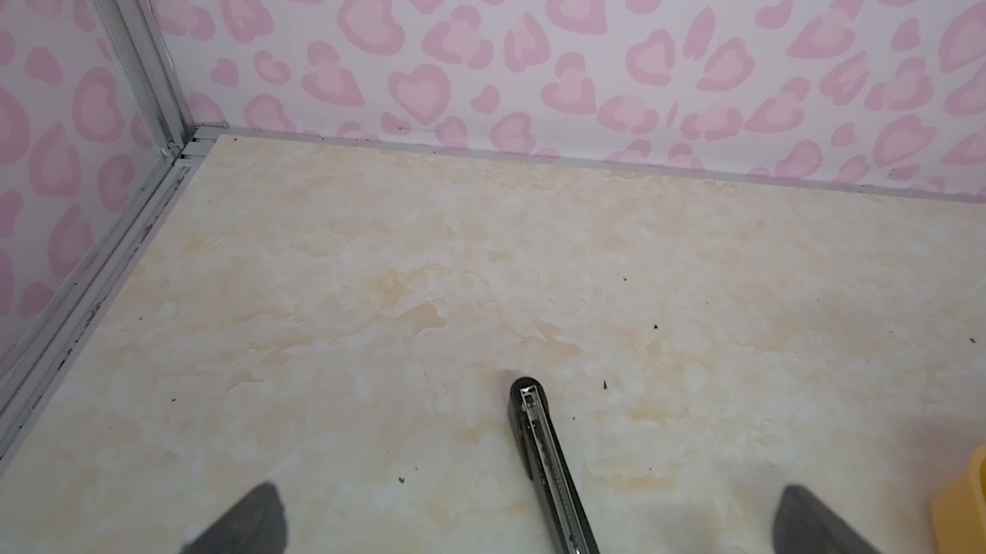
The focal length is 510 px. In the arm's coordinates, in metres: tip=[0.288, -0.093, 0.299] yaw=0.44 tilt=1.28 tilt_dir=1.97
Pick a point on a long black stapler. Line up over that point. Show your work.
Long black stapler: at (555, 478)
Where the gripper would land: below the image
Offset right in the image ≈ 0.060 m
Offset up in the image ≈ 0.110 m
Image right, in the arm's axes = (cos(yaw), sin(yaw)) = (cos(0.44), sin(0.44)) = (0.905, 0.426)
Image up, in the arm's axes = (-sin(yaw), cos(yaw)) = (-0.426, 0.905)
Move = offset right · image right + offset up · image up = 0.060 · (0.905, 0.426) + 0.110 · (-0.426, 0.905) = (0.007, 0.125) m
Target = tip + move = (0.288, -0.093) + (0.007, 0.125) = (0.295, 0.032) m
Length of the move = √(0.007² + 0.125²) = 0.125 m
Lined up before moving (within 0.02 m)? 0.125 ≥ 0.02, so no
